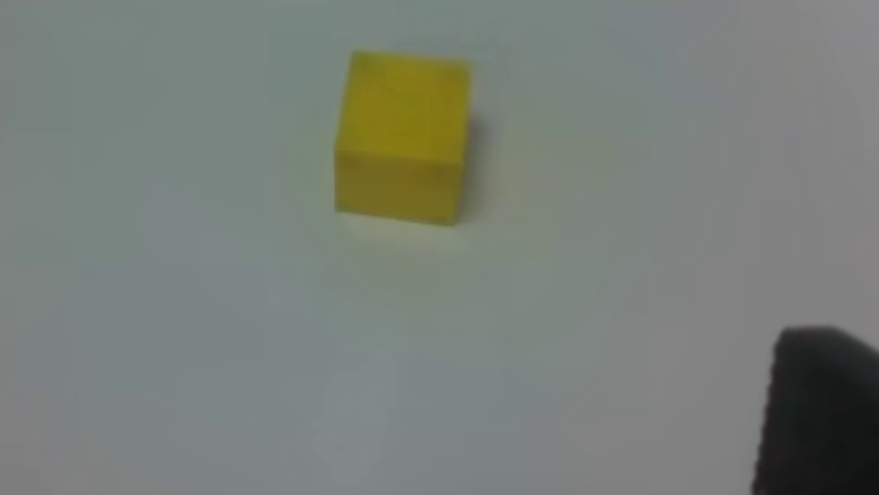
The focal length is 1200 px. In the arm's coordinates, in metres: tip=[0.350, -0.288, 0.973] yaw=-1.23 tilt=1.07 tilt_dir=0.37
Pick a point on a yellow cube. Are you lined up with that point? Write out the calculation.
Yellow cube: at (403, 135)
Spot straight below the gripper: below the picture
Gap right in the picture ~ 0.029 m
Gap up in the picture ~ 0.174 m
Picture right, in the arm's axes = (cos(yaw), sin(yaw)) = (cos(-1.23), sin(-1.23)) = (0.334, -0.942)
Picture up, in the arm's axes = (-sin(yaw), cos(yaw)) = (0.942, 0.334)
Move = gap right * picture right + gap up * picture up = 0.029 * (0.334, -0.942) + 0.174 * (0.942, 0.334) = (0.174, 0.031) m
Target = tip + move = (0.350, -0.288) + (0.174, 0.031) = (0.524, -0.257) m
Distance to move = sqrt(0.174**2 + 0.031**2) = 0.177 m
Lined up (within 0.02 m)? 0.177 >= 0.02, so no
